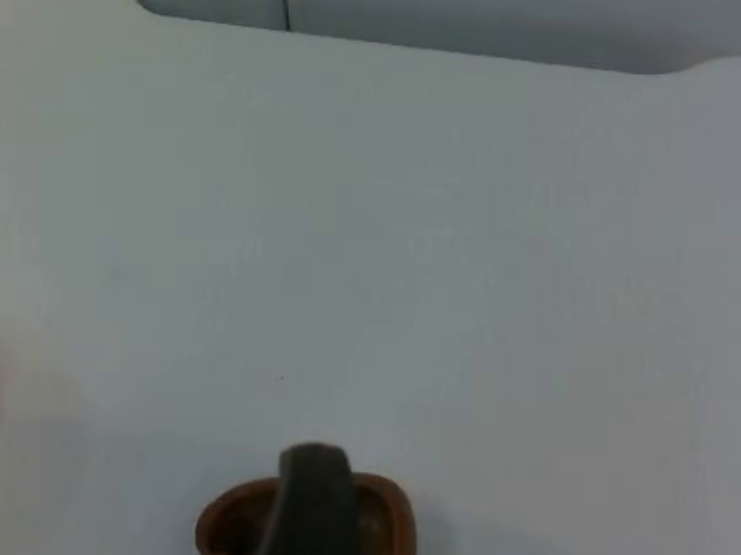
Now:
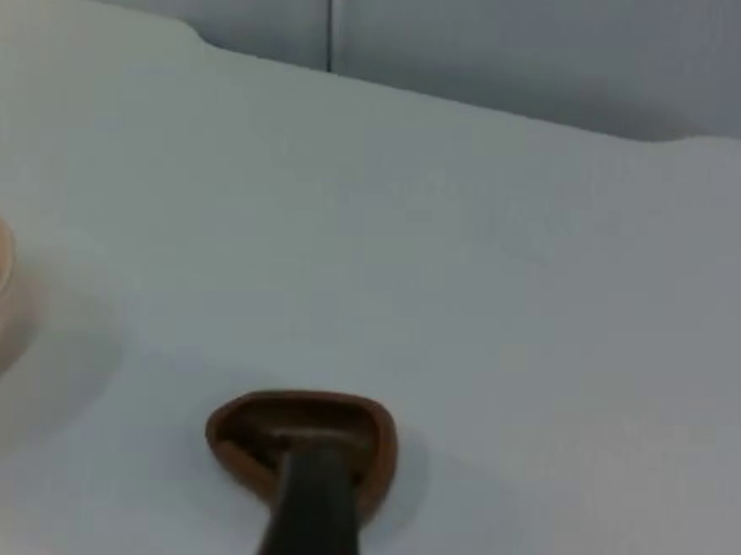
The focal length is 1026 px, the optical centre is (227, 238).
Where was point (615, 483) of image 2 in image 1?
[668, 538]
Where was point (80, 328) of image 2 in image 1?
[41, 410]
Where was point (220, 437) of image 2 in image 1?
[213, 548]
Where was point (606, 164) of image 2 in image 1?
[614, 111]
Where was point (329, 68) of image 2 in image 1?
[288, 25]
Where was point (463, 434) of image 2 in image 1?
[488, 496]
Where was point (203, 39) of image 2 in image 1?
[142, 6]
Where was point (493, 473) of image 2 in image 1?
[528, 543]
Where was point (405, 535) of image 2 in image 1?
out of view
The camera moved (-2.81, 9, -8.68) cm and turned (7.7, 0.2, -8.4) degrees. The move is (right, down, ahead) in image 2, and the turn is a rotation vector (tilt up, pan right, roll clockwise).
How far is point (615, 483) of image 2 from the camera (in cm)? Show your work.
In image 1: (668, 538)
Lens distortion: small
Without the rotation = (668, 538) rotated by (-7.7, -0.2, 8.4) degrees = (626, 760)
Parallax in y = 760 - 483 = 277 px
Pixels from centre = 760 - 238 = 522 px
Depth = (focal length * move down - pixels from centre * move ahead) / parallax = (1026 * 9 - 522 * (-8.68)) / 277 = (9234 - (-4530.96)) / 277 = 13764.96 / 277 = 49.7 cm
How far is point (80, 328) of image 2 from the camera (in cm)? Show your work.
In image 1: (41, 410)
Lens distortion: small
Without the rotation = (41, 410) rotated by (-7.7, -0.2, 8.4) degrees = (-3, 525)
Parallax in y = 525 - 328 = 197 px
Pixels from centre = 525 - 238 = 287 px
Depth = (focal length * move down - pixels from centre * move ahead) / parallax = (1026 * 9 - 287 * (-8.68)) / 197 = (9234 - (-2491.16)) / 197 = 11725.16 / 197 = 59.5 cm
